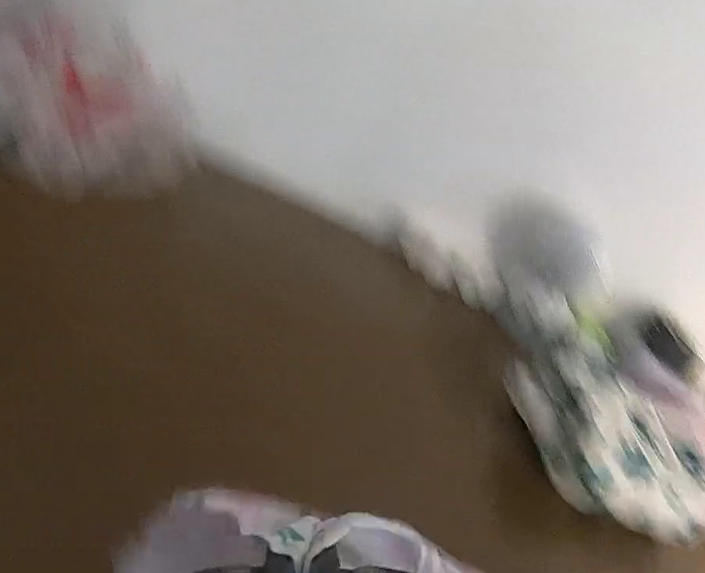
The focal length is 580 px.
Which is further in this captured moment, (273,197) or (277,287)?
(273,197)

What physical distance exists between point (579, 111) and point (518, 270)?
183 millimetres

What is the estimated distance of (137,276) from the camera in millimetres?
354

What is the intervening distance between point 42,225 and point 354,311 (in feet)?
0.784

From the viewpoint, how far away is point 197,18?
1.800 feet

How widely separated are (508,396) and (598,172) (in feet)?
0.927

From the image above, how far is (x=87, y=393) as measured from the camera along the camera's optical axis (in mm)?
254

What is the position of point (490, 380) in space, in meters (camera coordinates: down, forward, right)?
(0.073, 0.459, 0.112)

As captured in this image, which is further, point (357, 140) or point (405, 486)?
point (357, 140)

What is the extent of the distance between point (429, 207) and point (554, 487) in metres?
0.332

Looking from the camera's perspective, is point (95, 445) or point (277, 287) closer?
point (95, 445)

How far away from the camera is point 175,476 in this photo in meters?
0.239

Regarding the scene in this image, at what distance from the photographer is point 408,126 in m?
0.580

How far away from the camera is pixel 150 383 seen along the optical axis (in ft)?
0.919

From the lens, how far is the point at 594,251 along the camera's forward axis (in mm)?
542

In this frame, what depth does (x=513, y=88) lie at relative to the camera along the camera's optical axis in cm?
55.0

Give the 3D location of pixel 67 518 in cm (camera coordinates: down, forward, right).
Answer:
(8.8, 19.4, -11.2)

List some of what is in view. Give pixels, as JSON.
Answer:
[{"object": "garment", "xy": [223, 522]}]
